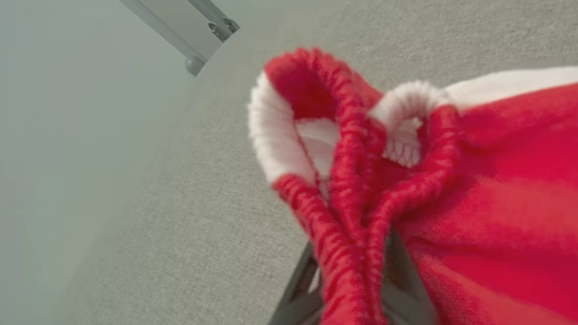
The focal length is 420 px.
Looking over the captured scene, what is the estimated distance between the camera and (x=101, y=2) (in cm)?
87.9

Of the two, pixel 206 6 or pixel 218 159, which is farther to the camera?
pixel 206 6

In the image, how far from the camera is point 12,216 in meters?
0.780

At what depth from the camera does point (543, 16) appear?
168 mm

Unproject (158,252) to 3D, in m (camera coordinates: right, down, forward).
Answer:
(-0.095, 0.067, 0.317)

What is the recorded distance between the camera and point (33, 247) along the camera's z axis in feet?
2.628

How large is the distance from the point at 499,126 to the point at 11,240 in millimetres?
862

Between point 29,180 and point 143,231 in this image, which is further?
point 29,180

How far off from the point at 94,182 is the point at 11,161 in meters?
0.136

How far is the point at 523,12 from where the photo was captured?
0.584 feet

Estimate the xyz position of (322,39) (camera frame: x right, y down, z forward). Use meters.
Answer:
(0.025, -0.087, 0.307)

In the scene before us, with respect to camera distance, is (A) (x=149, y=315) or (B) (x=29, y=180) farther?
(B) (x=29, y=180)

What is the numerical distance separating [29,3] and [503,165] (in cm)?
90.9

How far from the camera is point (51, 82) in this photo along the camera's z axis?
0.826 metres

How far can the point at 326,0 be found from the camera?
1.122 ft

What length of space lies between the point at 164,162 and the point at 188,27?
0.589m

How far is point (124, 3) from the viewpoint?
898 millimetres

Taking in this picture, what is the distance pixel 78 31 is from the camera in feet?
2.797

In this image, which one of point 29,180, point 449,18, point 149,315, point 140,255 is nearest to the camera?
point 449,18

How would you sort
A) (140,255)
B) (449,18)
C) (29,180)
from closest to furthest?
1. (449,18)
2. (140,255)
3. (29,180)

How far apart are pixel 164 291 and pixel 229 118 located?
14.5cm

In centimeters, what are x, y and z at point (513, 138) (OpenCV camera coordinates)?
(7.1, -0.8, 12.7)

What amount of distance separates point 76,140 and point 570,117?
874mm
